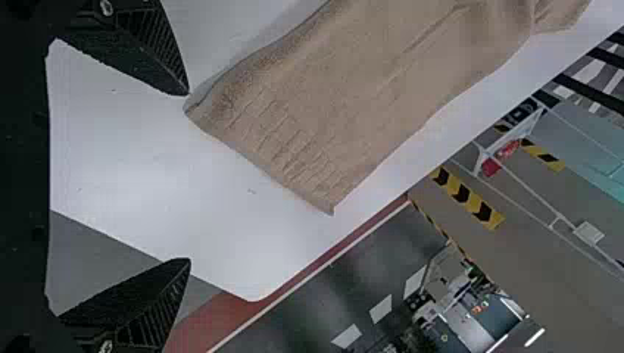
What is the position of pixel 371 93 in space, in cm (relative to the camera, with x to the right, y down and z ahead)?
(6.9, -10.4, 40.4)

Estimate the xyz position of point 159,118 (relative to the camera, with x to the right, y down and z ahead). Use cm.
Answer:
(-13.3, -4.8, 27.0)

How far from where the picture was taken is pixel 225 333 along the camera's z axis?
2.813 metres

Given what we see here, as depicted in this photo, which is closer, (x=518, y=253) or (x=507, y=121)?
(x=518, y=253)

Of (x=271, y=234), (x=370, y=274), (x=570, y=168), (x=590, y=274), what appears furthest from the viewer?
(x=370, y=274)

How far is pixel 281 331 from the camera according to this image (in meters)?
3.764

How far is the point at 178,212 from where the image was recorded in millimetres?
355

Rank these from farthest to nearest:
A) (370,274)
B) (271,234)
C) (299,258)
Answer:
(370,274) > (299,258) > (271,234)

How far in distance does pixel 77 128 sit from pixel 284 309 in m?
3.372

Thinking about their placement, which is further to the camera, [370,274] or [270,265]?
[370,274]

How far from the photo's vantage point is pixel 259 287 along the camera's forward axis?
597 mm

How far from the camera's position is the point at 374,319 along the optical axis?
7.129m

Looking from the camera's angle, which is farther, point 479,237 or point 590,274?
point 479,237

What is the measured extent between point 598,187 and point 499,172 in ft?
1.920

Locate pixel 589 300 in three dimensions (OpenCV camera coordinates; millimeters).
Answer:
(1525, 704, 1773)

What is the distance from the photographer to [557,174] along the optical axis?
7.223ft

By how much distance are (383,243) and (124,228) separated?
3.673 metres

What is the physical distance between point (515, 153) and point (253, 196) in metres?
2.491

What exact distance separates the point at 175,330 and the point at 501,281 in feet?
8.121

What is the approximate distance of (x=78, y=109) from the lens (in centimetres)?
23.1

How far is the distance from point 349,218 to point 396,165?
135mm

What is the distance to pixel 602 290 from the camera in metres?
1.780

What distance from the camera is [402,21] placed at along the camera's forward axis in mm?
353
